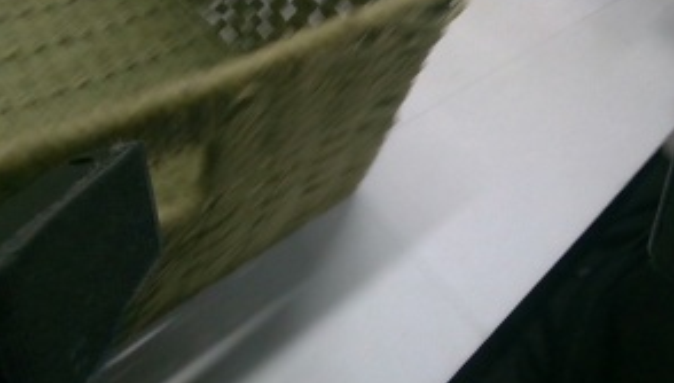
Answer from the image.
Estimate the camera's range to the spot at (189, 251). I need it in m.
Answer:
Around 0.153 m.
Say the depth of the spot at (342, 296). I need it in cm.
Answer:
Around 20.7 cm.
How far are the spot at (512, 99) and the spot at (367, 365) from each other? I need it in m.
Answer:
Around 0.198 m.
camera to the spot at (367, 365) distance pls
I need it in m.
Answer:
Around 0.193 m.
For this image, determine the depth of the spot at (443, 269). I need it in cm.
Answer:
Around 22.6 cm.
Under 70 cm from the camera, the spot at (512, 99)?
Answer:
Yep.
